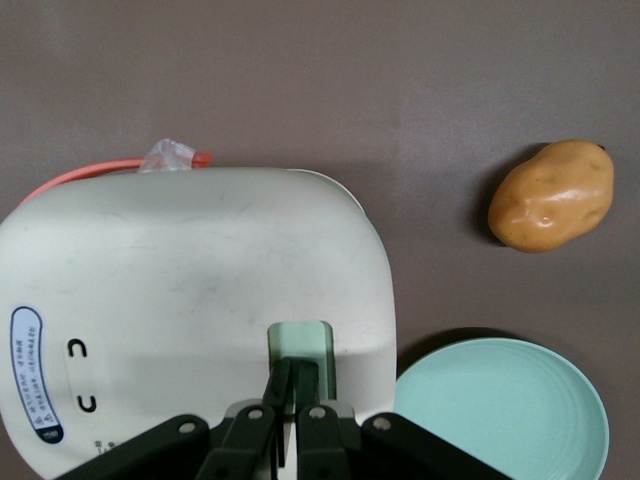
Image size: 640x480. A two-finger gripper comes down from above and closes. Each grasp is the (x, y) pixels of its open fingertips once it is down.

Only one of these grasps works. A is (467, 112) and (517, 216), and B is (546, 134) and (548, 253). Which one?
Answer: B

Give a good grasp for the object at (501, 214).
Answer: [[515, 149], [573, 244]]

